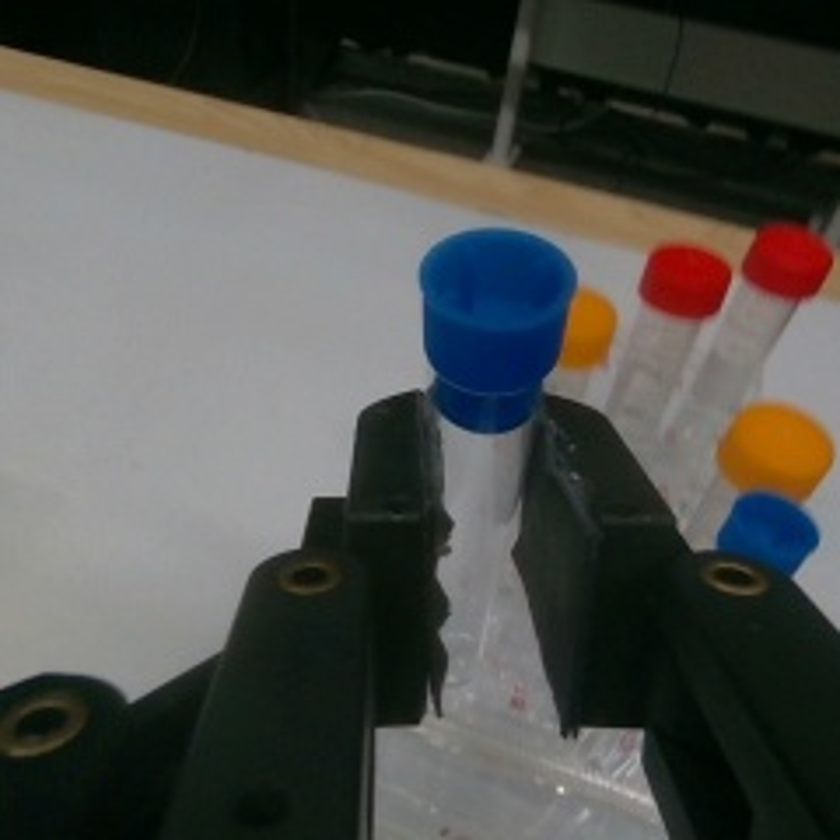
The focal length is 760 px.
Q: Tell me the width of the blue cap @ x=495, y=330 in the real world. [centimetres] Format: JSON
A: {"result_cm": 1.3}
